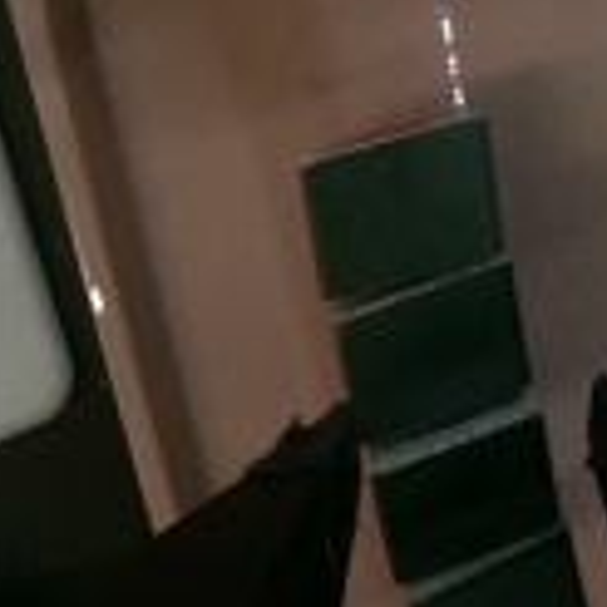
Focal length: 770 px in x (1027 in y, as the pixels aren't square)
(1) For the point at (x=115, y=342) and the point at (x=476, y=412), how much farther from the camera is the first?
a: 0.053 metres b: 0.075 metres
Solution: a: 0.053 metres
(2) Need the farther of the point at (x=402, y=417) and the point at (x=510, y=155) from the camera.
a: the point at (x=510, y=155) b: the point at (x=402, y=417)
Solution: a: the point at (x=510, y=155)
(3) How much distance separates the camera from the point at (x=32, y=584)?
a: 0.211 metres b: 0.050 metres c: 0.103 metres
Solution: a: 0.211 metres
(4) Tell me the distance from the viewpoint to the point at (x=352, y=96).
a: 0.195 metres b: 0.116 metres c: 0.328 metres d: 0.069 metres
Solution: a: 0.195 metres
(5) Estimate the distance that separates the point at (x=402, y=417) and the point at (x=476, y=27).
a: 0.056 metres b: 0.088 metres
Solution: b: 0.088 metres
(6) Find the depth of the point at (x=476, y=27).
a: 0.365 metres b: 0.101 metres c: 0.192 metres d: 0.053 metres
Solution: c: 0.192 metres
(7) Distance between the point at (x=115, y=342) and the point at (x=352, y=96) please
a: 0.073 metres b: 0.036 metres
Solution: a: 0.073 metres
